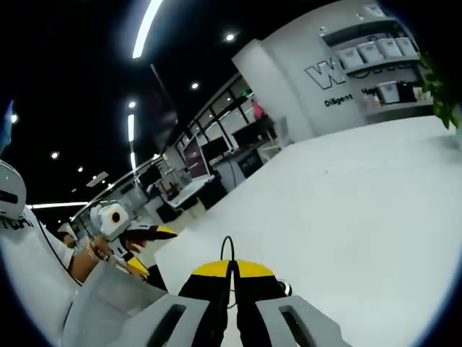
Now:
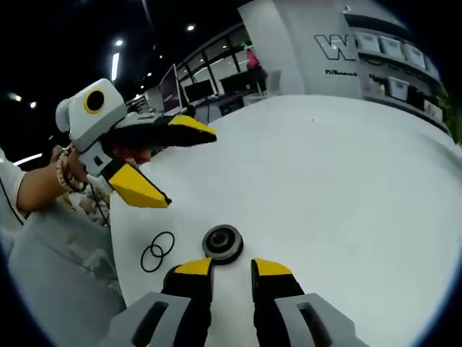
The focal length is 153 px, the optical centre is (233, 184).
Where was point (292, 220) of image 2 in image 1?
[322, 265]
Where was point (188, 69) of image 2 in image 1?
[199, 126]
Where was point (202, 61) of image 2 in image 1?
[211, 116]
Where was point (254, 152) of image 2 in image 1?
[285, 216]
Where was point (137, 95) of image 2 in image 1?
[155, 155]
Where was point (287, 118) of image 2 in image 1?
[305, 173]
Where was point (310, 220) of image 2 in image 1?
[333, 262]
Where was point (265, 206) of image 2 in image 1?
[302, 259]
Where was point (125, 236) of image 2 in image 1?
hidden
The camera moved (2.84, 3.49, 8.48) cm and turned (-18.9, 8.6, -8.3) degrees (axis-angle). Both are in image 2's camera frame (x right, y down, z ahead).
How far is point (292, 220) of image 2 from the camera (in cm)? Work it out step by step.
Match in image 1: (322, 265)
Lens distortion: too large to triangulate
Depth by eye ≈ 16.3 cm
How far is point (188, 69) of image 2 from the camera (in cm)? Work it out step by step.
Match in image 1: (199, 126)
Lens distortion: too large to triangulate
Depth by eye ≈ 347.7 cm
